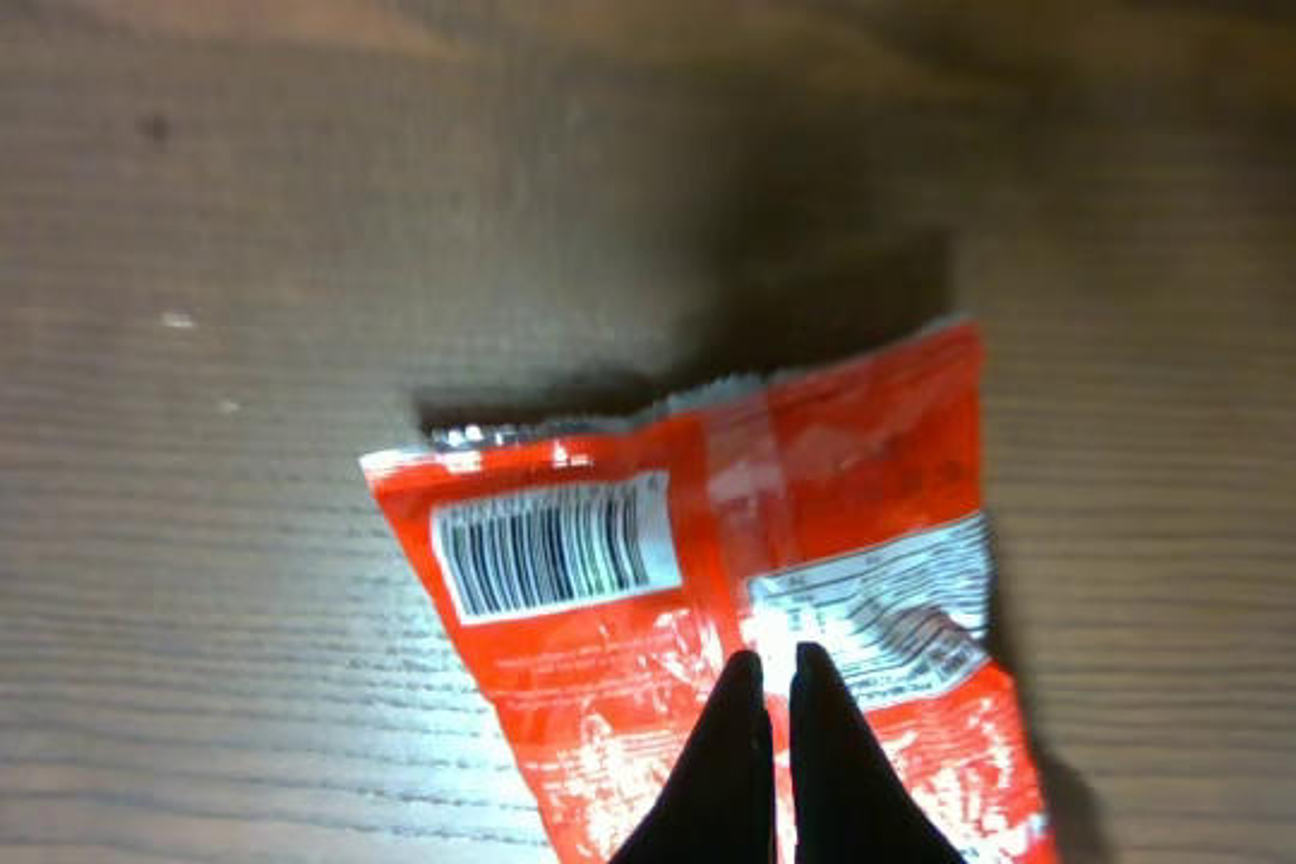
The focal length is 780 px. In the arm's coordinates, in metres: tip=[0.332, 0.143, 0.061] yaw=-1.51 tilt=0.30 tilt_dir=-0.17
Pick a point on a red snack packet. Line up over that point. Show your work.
Red snack packet: pixel (702, 529)
Going straight down, the gripper lands at: (746, 613)
Gap right in the image ≈ -0.007 m
Gap up in the image ≈ 0.013 m
Image right, in the arm's axes = (cos(yaw), sin(yaw)) = (cos(-1.51), sin(-1.51)) = (0.061, -0.998)
Image up, in the arm's axes = (-sin(yaw), cos(yaw)) = (0.998, 0.061)
Move = gap right × image right + gap up × image up = -0.007 × (0.061, -0.998) + 0.013 × (0.998, 0.061) = (0.013, 0.008) m
New position = tip + move = (0.332, 0.143) + (0.013, 0.008) = (0.345, 0.151) m
Distance to move = √(0.013² + 0.008²) = 0.015 m
Lined up before the move (within 0.02 m)? 0.015 < 0.02, so yes
